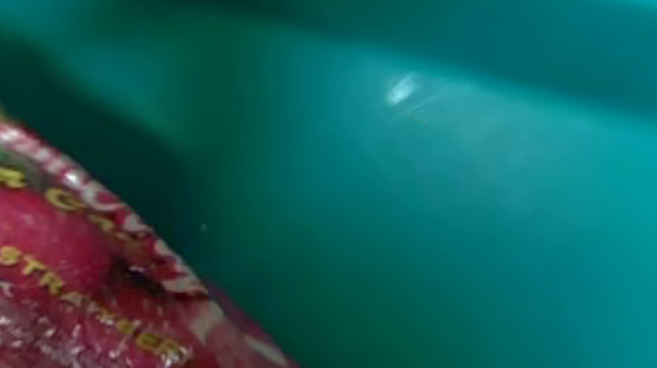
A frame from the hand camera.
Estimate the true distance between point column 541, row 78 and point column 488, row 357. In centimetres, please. roughly 4.0 centimetres
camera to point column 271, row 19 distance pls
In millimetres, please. roughly 106 millimetres
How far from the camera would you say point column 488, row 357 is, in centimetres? roughly 11.4 centimetres
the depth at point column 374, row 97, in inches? roughly 4.3 inches
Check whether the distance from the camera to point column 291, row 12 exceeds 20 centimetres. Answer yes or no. no
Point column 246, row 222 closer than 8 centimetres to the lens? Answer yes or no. no
